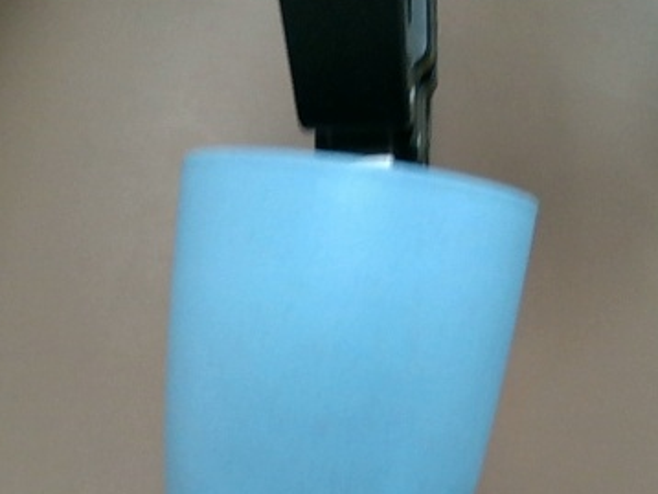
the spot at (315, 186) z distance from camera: 13.3 cm
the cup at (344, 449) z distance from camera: 13.9 cm
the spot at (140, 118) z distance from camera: 62.2 cm
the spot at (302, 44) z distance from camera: 16.7 cm
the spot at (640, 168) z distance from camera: 71.0 cm
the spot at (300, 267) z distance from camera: 13.4 cm
